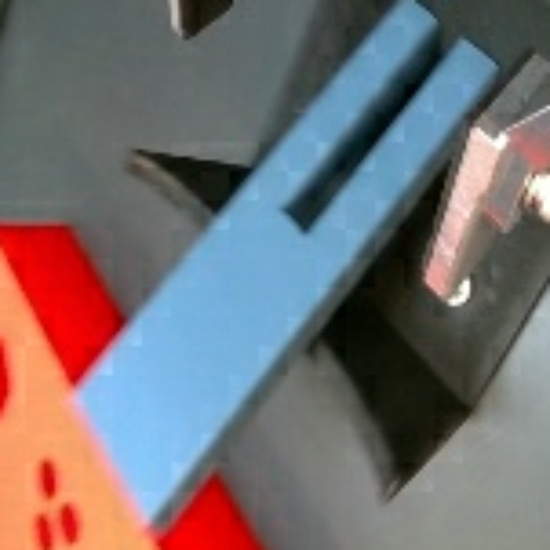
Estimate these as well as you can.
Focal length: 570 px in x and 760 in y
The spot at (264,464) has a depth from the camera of 26cm.
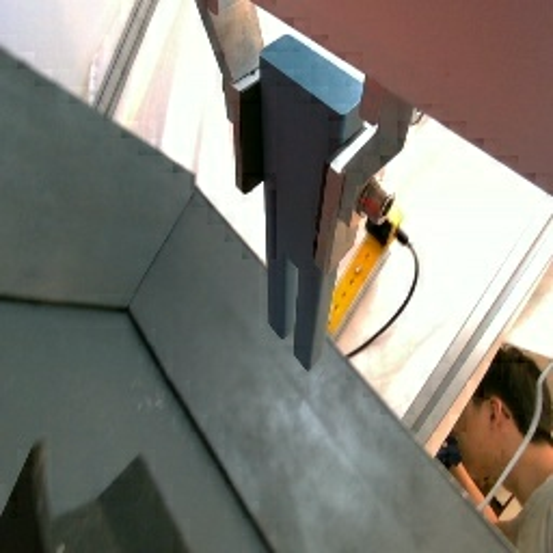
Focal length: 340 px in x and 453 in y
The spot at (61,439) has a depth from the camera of 30cm.
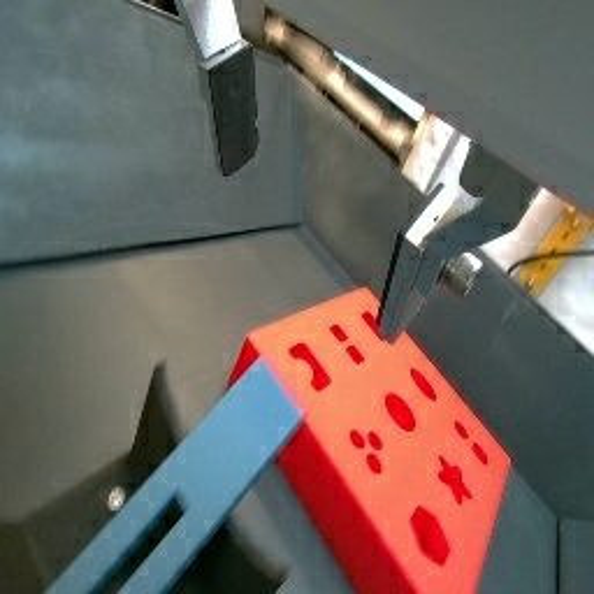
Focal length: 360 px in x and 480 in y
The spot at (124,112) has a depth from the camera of 39cm.
